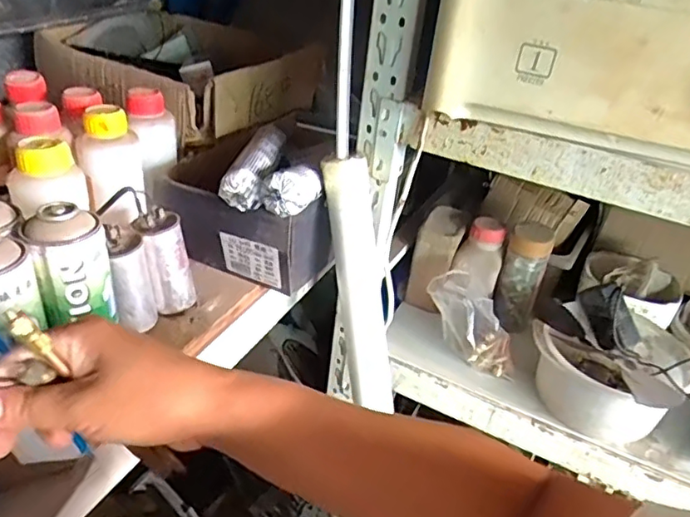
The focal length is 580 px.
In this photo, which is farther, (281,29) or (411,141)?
(281,29)

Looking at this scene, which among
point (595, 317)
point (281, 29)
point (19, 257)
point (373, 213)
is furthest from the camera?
point (281, 29)

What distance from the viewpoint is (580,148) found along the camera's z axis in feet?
1.847

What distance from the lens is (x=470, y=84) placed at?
55.5 cm

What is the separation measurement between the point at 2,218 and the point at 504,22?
458 mm

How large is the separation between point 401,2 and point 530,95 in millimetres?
158

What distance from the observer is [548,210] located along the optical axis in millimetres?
884

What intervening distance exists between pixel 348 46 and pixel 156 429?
1.421 ft

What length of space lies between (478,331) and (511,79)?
1.209 ft

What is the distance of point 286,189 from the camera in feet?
1.975

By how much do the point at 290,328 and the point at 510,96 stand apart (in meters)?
0.876

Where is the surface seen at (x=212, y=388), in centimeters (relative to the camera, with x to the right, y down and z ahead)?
(-7.0, 6.9, 30.7)

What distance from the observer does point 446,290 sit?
777 millimetres

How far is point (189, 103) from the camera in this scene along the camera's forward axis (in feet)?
2.517

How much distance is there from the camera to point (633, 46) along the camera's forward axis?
0.485 meters

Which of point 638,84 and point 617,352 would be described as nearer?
point 638,84

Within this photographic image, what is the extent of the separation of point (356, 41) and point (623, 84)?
263mm

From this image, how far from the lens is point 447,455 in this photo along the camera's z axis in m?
0.343

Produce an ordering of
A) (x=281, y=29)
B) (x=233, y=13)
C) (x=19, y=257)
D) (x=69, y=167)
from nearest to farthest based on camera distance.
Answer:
(x=19, y=257), (x=69, y=167), (x=281, y=29), (x=233, y=13)

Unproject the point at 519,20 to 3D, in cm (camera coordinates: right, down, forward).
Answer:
(15.1, -20.6, 50.2)

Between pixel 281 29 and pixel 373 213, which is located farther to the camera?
pixel 281 29

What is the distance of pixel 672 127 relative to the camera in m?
0.503

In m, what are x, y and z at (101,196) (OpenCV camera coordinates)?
(-0.278, -0.071, 0.661)
